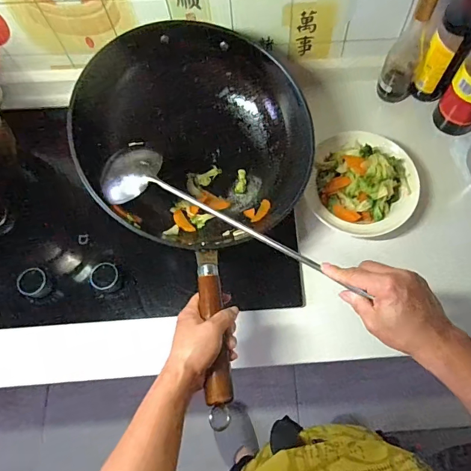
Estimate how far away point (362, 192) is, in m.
0.635
